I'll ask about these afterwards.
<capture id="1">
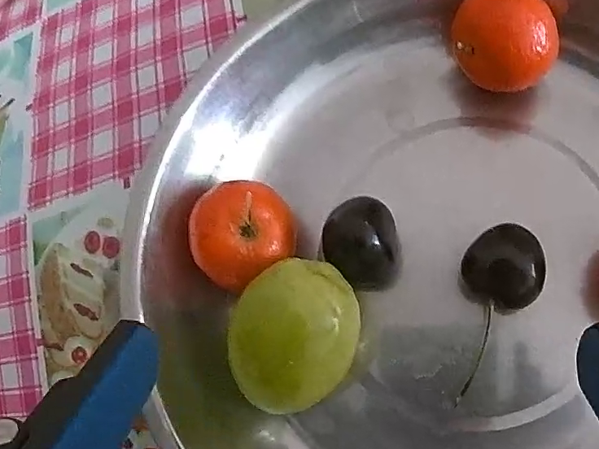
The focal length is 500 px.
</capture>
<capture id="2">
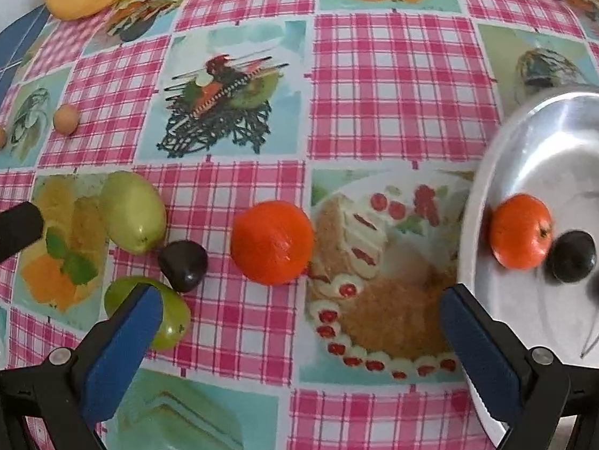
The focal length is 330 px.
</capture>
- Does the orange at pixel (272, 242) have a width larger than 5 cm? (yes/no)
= No.
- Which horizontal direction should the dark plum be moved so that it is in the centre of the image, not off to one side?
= right
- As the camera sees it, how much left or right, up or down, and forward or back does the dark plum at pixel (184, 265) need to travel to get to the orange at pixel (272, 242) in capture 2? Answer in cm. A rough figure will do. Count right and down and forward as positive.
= [5, -2, -2]
